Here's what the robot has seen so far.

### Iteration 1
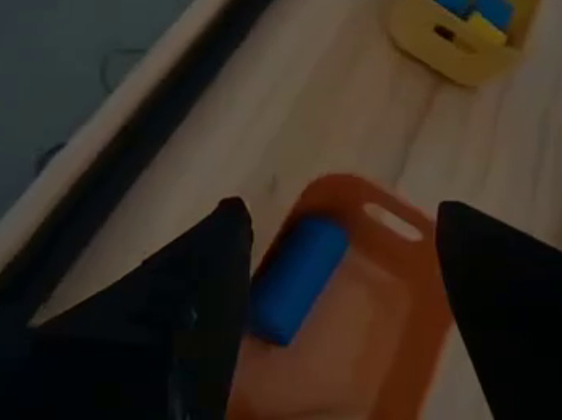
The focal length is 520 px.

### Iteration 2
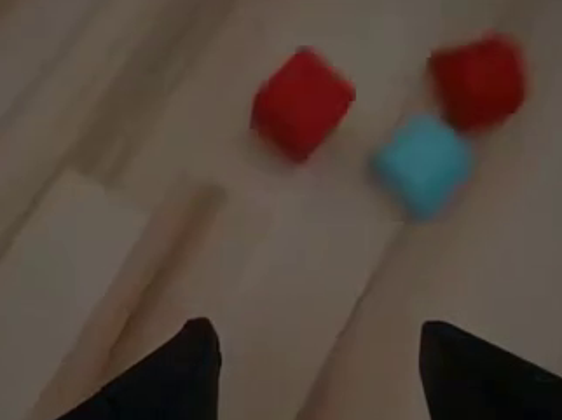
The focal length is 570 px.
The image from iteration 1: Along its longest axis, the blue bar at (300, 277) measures 0.07 m.
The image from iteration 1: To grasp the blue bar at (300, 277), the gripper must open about 0.03 m.
